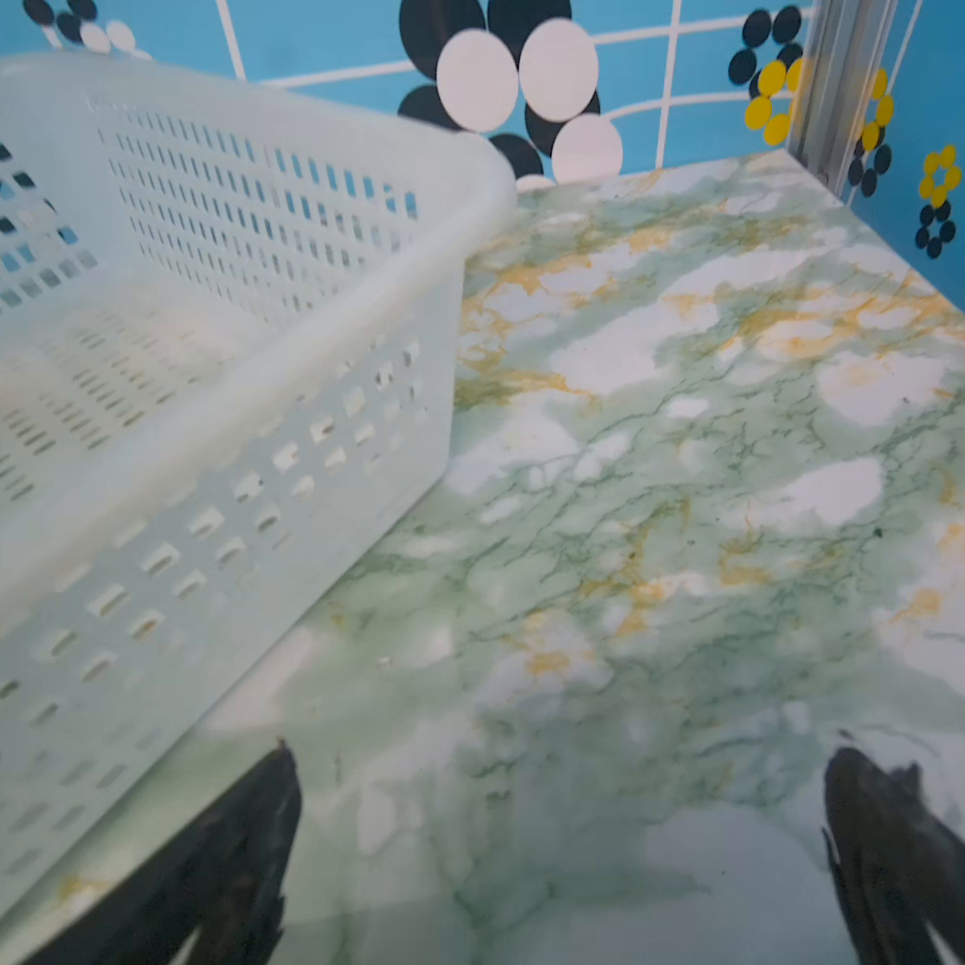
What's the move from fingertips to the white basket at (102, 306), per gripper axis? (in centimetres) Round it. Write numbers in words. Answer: Left by twenty-seven centimetres, then up by three centimetres, then forward by twenty-six centimetres
